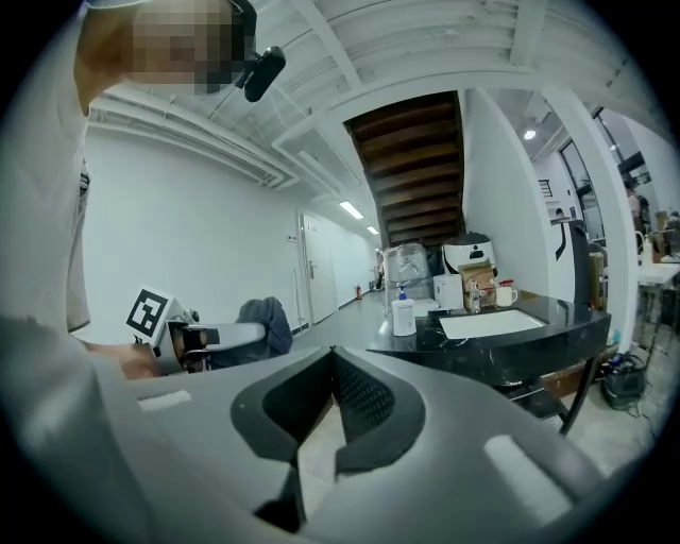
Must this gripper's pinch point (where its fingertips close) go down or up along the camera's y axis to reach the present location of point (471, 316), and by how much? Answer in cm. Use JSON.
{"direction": "down", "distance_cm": 17.8}

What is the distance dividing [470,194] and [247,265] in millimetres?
2964

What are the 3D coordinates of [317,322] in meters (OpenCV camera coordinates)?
(-0.387, 0.913, 2.683)

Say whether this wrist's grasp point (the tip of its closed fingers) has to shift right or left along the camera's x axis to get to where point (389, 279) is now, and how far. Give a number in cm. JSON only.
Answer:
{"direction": "right", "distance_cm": 60.1}

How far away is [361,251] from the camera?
4487mm

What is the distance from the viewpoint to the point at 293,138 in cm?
146.0

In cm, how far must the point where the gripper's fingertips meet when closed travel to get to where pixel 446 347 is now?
51.6

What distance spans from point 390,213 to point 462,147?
1343mm

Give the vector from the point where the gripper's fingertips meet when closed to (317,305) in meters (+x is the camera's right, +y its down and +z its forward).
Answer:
(-0.383, 0.570, 2.632)

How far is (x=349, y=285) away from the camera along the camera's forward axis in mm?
3939

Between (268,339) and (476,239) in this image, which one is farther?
(476,239)

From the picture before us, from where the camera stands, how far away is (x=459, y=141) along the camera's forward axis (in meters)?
1.248

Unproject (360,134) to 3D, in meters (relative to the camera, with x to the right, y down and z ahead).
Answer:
(0.239, -1.529, 1.491)

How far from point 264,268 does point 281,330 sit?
1.976 meters

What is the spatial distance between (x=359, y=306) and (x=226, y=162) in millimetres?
3438

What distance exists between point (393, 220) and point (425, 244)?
2.430ft

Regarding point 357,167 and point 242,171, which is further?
point 357,167

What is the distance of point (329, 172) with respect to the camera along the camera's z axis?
2148 mm

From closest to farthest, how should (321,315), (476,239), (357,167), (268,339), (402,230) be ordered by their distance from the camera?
1. (268,339)
2. (476,239)
3. (357,167)
4. (402,230)
5. (321,315)

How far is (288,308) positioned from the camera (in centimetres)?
221.9

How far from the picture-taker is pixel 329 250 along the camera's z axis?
10.995 ft

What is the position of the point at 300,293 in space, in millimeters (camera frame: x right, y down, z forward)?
(-616, 377, 2453)

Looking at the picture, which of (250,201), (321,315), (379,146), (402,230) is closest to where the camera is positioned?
(379,146)

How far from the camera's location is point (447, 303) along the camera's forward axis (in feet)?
4.154

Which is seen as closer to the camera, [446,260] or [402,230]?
[446,260]

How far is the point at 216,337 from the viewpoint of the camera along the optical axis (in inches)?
5.92

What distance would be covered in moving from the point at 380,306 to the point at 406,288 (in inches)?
64.29
